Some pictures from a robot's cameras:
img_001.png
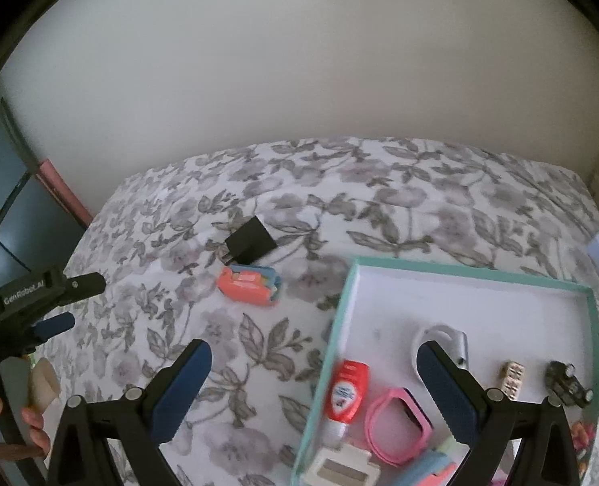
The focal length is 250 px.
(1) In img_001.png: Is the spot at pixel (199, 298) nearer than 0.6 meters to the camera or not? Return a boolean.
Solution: True
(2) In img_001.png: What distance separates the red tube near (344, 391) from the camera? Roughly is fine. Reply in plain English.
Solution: From the lens, the red tube near (344, 391) is about 0.17 meters away.
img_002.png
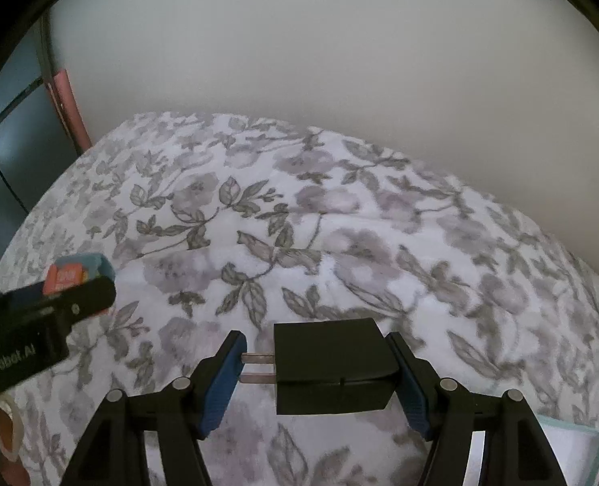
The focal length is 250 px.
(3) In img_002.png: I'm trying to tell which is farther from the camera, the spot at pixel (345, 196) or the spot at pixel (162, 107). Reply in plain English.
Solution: Given the spot at pixel (345, 196) and the spot at pixel (162, 107), the farther one from the lens is the spot at pixel (162, 107).
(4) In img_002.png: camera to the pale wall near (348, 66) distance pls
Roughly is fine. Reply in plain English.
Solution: The camera sees the pale wall near (348, 66) at a depth of 0.29 meters.
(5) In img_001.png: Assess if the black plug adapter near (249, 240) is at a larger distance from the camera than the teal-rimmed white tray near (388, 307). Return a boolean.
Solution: True
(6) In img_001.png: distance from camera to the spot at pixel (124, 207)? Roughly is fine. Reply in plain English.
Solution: The spot at pixel (124, 207) lies at roughly 0.56 meters from the camera.
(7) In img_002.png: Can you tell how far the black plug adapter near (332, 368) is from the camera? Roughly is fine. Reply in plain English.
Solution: The distance between the camera and the black plug adapter near (332, 368) comes out to 0.09 meters.
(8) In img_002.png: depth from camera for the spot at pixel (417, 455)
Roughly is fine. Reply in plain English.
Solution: Seen from the camera, the spot at pixel (417, 455) lies at a depth of 0.11 meters.
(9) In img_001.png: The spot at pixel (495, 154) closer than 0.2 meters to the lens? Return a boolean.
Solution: False
